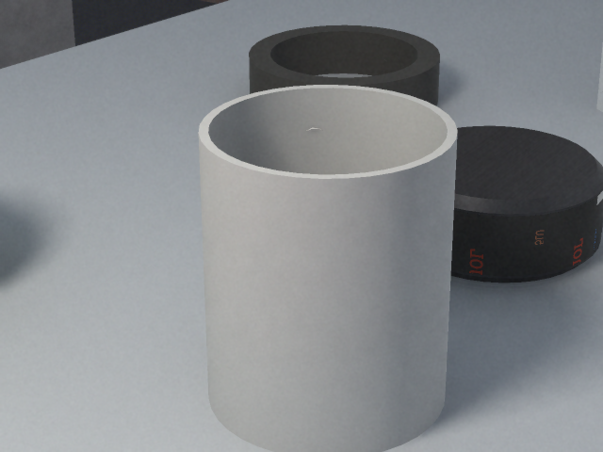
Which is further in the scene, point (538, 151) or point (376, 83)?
point (376, 83)

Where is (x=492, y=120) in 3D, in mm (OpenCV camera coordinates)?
(95, -53, 694)

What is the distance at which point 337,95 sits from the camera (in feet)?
1.506

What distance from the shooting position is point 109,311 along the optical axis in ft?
1.693

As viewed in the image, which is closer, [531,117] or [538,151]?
[538,151]

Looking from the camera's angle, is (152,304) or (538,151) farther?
(538,151)

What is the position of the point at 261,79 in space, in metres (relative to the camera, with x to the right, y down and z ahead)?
(-0.020, -0.073, 0.694)

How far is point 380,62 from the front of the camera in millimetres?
750

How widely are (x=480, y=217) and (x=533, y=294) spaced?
36 mm

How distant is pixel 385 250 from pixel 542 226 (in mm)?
136

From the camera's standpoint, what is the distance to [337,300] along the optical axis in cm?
40.6

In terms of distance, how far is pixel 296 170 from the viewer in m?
0.469

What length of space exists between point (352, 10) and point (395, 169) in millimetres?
487

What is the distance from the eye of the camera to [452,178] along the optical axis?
0.419 meters

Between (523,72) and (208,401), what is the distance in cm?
36.6

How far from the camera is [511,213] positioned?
0.518 m

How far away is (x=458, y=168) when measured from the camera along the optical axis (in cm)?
54.8

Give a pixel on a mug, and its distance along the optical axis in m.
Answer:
(327, 266), 0.401 m
